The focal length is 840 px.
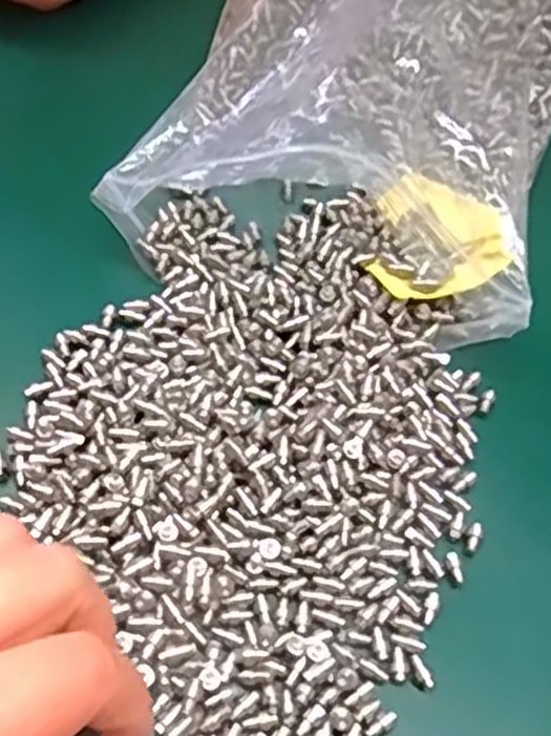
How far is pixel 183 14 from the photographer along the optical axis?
46.6cm

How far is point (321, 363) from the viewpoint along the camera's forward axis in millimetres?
293

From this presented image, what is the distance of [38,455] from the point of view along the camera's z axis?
264 mm

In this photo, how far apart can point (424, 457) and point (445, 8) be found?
8.71 inches

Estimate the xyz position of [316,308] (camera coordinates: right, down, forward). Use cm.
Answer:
(1.5, -2.2, 30.8)

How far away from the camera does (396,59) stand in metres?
0.391

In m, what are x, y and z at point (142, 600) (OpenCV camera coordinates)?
(-0.038, 0.067, 0.236)

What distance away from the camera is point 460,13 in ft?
1.272

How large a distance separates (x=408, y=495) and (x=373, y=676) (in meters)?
0.061

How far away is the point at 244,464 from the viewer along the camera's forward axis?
264 mm

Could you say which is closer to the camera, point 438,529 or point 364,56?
point 438,529

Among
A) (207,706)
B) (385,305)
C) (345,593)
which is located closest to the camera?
(207,706)

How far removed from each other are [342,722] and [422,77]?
28.1 centimetres

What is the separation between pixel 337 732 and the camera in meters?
0.223

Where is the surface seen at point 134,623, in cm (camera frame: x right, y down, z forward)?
(-4.0, 7.2, 23.1)

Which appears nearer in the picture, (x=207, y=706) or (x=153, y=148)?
(x=207, y=706)

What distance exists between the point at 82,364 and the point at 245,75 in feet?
0.575

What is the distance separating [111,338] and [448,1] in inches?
8.83

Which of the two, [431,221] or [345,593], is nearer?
[345,593]

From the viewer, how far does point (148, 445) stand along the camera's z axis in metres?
0.266

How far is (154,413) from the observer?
26.9cm

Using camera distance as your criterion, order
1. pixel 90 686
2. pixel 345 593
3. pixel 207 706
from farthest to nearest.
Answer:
1. pixel 345 593
2. pixel 207 706
3. pixel 90 686

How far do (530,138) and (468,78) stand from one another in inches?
1.76
